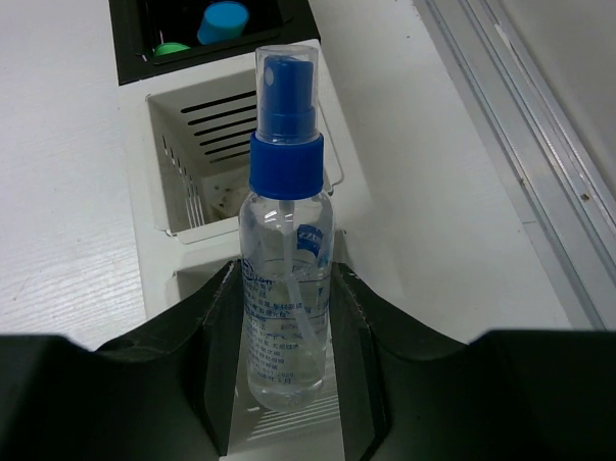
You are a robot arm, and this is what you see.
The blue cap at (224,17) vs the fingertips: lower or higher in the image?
Higher.

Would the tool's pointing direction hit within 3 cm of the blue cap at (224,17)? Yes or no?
No.

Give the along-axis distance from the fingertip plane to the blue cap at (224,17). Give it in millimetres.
Around 146 mm.

